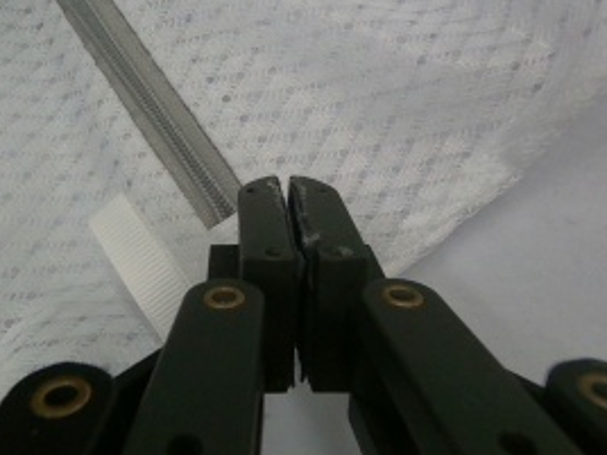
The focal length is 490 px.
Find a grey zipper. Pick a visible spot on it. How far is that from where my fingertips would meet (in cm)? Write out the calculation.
Where the fingertips would meet: at (293, 243), depth: about 11.2 cm
Grey zipper: at (177, 139), depth: about 12.8 cm
Ahead = object depth - fingertip depth = 12.8 - 11.2 = 1.6 cm
Right of the fingertips: about -2.9 cm
Down from the fingertips: about -2.6 cm
Straight-line distance = sqrt(ahead^2 + right^2 + down^2) = sqrt(1.6^2 + (-2.9)^2 + (-2.6)^2) = 4.2 cm
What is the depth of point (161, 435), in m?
0.047
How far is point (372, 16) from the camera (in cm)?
13.4
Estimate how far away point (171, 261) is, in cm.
9.6
